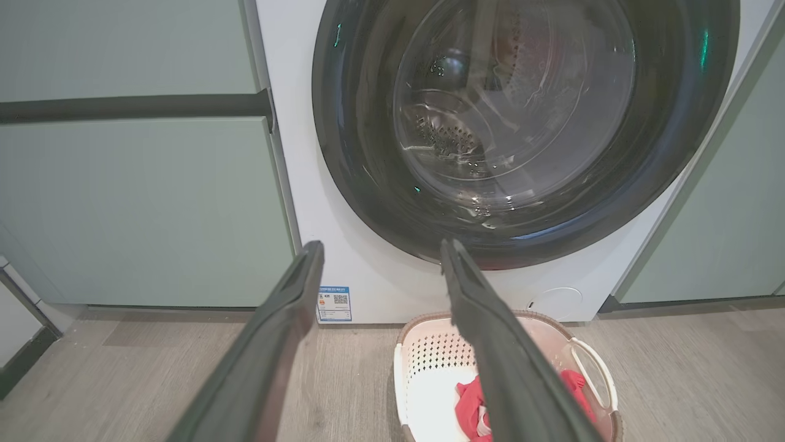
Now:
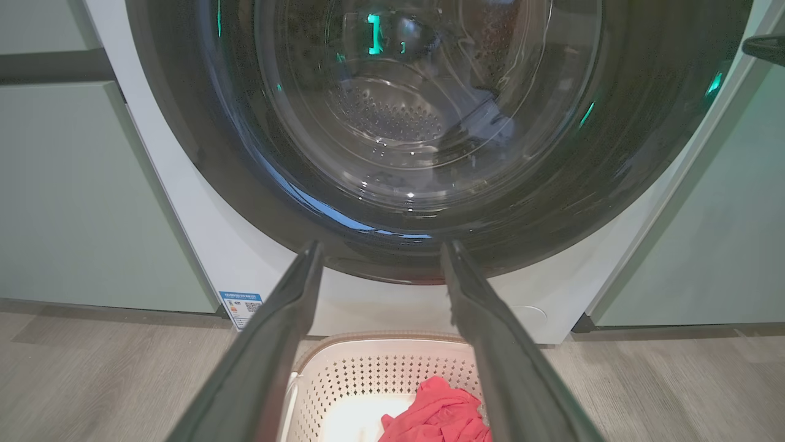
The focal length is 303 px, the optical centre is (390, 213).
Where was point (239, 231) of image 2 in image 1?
[345, 234]
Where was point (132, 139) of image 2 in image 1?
[275, 163]
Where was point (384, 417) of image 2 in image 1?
[458, 385]
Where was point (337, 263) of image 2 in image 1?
[430, 255]
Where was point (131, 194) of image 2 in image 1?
[262, 206]
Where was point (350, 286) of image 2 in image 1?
[426, 277]
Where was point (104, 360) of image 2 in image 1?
[198, 355]
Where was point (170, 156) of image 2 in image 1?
[305, 176]
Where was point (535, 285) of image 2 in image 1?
[574, 269]
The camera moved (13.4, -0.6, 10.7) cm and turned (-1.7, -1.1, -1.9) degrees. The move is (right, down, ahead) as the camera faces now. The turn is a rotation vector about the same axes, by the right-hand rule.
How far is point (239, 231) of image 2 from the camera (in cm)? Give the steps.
Match in image 1: (345, 234)
Lens distortion: small
With the camera's turn undone = (345, 234) rotated by (1.7, 1.1, 1.9) degrees = (350, 224)
Parallax in x = 350 - 239 = 111 px
Pixels from centre = 350 - 390 = -40 px
Depth = (focal length * move right - pixels from centre * move ahead) / parallax = (303 * 13.4 - (-40) * 10.7) / 111 = (4060.2 - (-428)) / 111 = 4488.2 / 111 = 40.4 cm
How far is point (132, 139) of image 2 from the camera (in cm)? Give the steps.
Match in image 1: (275, 163)
Lens distortion: too large to triangulate
Depth by eye ≈ 32.8 cm
